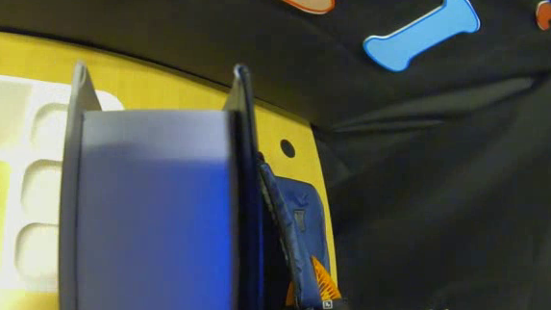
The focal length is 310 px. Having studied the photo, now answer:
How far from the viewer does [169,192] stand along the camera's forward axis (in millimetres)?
74

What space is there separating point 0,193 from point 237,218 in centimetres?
44.1

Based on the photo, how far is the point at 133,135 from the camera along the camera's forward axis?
76 millimetres

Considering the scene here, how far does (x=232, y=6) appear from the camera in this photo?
42.3 cm

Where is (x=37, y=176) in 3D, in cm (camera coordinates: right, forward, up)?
(-23.1, 23.6, -1.8)

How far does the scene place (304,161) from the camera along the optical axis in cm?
81.8

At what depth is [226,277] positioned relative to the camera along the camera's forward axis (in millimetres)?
72

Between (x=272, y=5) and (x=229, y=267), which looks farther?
(x=272, y=5)

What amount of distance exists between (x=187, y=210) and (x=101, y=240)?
0.024 m

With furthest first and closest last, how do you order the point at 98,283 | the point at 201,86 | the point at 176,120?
the point at 201,86 > the point at 176,120 > the point at 98,283

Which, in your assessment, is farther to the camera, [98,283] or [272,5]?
[272,5]

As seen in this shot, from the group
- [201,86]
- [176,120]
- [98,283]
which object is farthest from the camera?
[201,86]

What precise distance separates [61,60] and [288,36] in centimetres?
41.2

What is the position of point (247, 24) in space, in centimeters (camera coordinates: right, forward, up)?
(-2.7, 46.3, 24.0)

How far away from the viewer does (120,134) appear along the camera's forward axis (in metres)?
0.075

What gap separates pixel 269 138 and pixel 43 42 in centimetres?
55.3

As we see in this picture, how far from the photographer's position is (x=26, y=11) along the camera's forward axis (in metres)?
0.335

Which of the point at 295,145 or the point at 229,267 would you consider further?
the point at 295,145

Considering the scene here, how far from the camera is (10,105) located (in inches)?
9.82

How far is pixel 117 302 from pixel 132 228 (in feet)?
0.073

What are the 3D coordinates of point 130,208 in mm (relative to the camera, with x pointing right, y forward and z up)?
(-36, 69, -15)

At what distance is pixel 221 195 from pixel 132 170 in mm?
25

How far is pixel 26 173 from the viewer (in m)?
0.226
